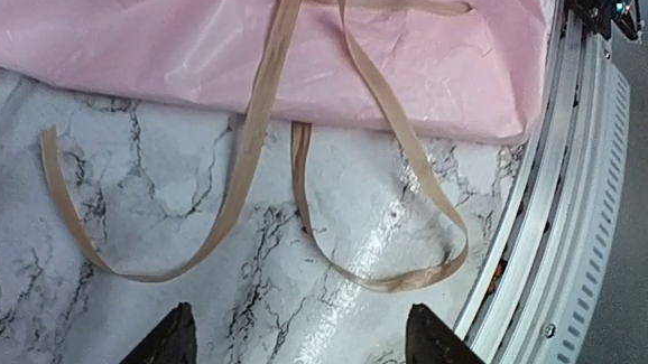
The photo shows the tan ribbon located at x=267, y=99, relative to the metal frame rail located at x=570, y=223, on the left.
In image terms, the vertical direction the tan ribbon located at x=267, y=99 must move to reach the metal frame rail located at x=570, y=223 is down.
